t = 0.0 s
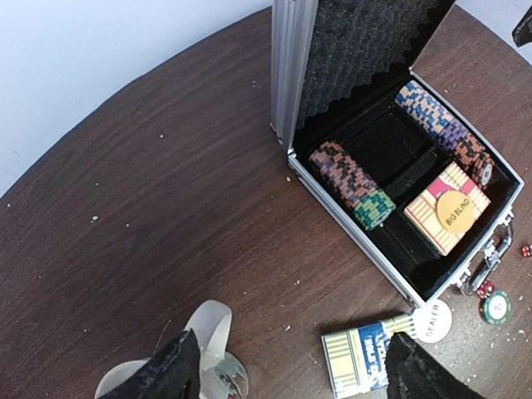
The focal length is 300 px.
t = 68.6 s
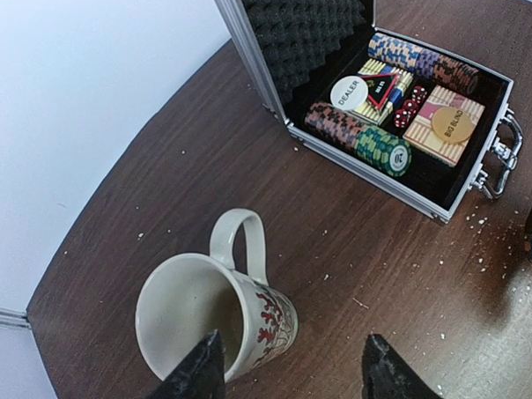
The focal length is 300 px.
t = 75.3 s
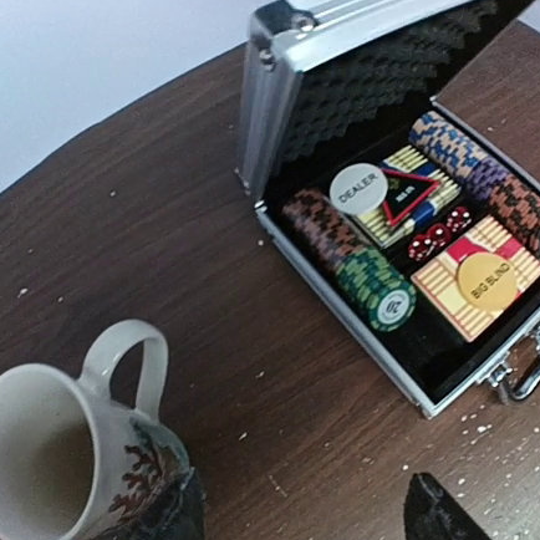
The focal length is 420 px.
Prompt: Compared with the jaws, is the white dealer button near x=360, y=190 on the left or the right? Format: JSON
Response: {"value": "right"}

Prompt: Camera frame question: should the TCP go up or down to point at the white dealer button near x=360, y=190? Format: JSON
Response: {"value": "up"}

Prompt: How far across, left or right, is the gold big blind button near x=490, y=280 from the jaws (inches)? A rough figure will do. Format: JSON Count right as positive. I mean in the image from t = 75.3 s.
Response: {"right_in": 5}

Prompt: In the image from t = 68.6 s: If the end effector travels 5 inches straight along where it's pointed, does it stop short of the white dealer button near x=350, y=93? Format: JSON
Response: {"value": true}

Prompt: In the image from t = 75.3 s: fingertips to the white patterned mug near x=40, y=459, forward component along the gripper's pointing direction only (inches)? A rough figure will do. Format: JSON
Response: {"value_in": 3}

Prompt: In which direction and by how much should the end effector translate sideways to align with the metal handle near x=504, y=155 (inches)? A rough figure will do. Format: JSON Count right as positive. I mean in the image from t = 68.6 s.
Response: {"right_in": 9}

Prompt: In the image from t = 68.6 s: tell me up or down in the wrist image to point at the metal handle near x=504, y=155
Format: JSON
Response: {"value": "up"}

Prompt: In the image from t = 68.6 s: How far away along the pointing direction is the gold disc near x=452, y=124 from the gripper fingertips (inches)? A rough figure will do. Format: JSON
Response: {"value_in": 9}

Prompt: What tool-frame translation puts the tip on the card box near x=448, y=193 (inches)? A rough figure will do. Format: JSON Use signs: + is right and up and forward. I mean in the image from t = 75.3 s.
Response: {"right_in": 5, "up_in": 1, "forward_in": 10}

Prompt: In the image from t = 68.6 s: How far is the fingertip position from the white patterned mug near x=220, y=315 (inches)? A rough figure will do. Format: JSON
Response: {"value_in": 8}

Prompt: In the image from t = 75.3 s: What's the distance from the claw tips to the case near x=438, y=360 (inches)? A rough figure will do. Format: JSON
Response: {"value_in": 8}

